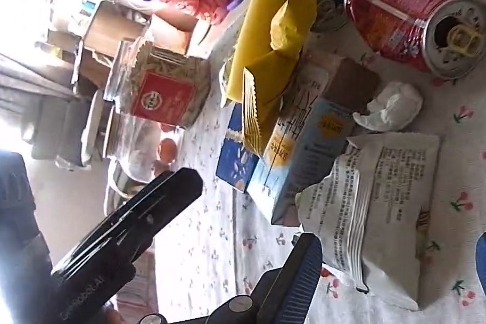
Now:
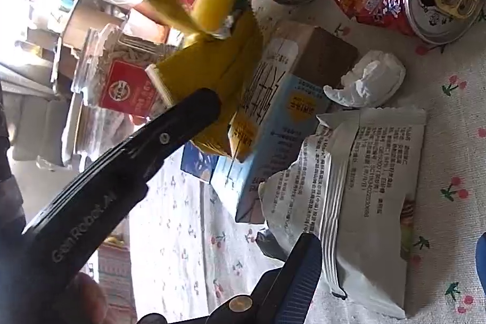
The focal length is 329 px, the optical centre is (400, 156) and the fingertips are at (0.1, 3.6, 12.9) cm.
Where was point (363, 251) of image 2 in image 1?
[384, 252]
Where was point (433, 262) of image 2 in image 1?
[442, 263]
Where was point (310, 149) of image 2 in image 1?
[341, 166]
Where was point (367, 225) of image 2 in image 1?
[388, 231]
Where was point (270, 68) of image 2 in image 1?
[304, 92]
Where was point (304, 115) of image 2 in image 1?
[333, 133]
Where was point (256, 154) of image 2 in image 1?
[291, 166]
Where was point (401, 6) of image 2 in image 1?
[419, 49]
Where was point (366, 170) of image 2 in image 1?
[388, 185]
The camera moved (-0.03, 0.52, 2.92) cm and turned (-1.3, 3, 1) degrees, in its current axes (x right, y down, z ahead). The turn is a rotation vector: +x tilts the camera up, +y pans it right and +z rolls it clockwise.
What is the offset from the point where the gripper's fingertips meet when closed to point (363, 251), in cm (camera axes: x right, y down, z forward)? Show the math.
Same point in image 1: (384, 252)
Lens distortion: small
With the camera's turn undone = (384, 252) rotated by (1.3, -3, -1) degrees = (368, 245)
Disparity in y = 245 - 251 = -6 px, too small to triangulate
Depth ~ 13.4 cm
Right of the camera ~ -1.6 cm
Down from the camera ~ 4.0 cm
From the fingertips = (right, down, depth) - fingertips = (-1.6, 4.0, 13.4) - (0.1, 3.6, 12.9) = (-1.7, 0.4, 0.5) cm
Between the fingers? yes
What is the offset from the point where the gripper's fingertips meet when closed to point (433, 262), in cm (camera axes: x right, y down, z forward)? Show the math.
Same point in image 1: (442, 263)
Lens distortion: small
With the camera's turn undone = (442, 263) rotated by (1.3, -3, -1) degrees = (426, 254)
Disparity in y = 254 - 262 = -8 px, too small to triangulate
Depth ~ 14.0 cm
Right of the camera ~ 1.5 cm
Down from the camera ~ 4.7 cm
From the fingertips = (right, down, depth) - fingertips = (1.5, 4.7, 14.0) - (0.1, 3.6, 12.9) = (1.4, 1.1, 1.1) cm
Between the fingers? maybe
